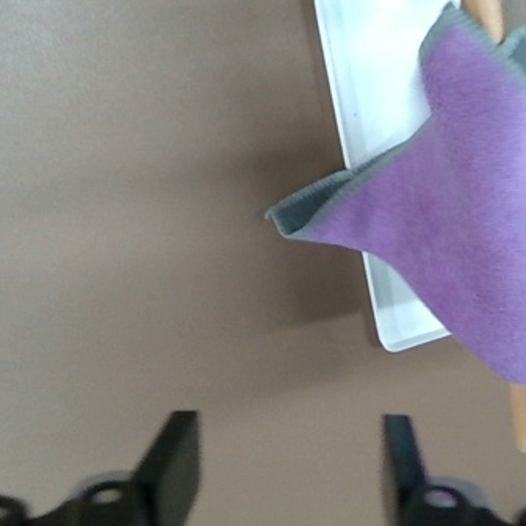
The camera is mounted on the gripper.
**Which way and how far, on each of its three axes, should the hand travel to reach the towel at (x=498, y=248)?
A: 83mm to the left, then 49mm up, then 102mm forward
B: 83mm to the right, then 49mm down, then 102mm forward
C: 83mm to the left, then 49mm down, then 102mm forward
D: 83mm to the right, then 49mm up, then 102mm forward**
D

